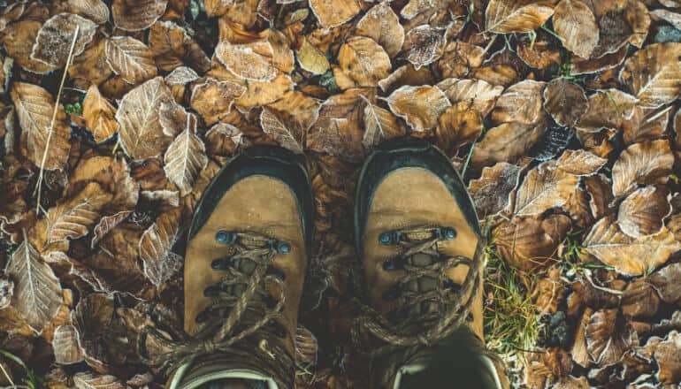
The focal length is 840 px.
**Sanity check: how long is the thin stick at (55, 118) really? Use a full sentence.**
The real-world length of the thin stick at (55, 118) comes to approximately 16.8 cm.

**Check whether the width of the dry brown leaf at (34, 286) is under 3 cm.**
No

**Jaw opening for the black rubber toe bumper at (401, 160)? Use a full sentence.**
Side to side, the width of the black rubber toe bumper at (401, 160) is about 11.0 cm.

**So how far away from us is the dry brown leaf at (34, 286) in this picture? Use a full sentence.**
In this image, the depth of the dry brown leaf at (34, 286) is roughly 73.6 cm.

**The thin stick at (55, 118) from the tuft of grass at (509, 308), distance? Use a full sentence.**
The vector from the thin stick at (55, 118) to the tuft of grass at (509, 308) has a length of 44.3 cm.

**I want to know how far the dry brown leaf at (34, 286) is from the black rubber toe bumper at (401, 160). Use a full sentence.**
As the crow flies, the dry brown leaf at (34, 286) to the black rubber toe bumper at (401, 160) is 34.2 cm.

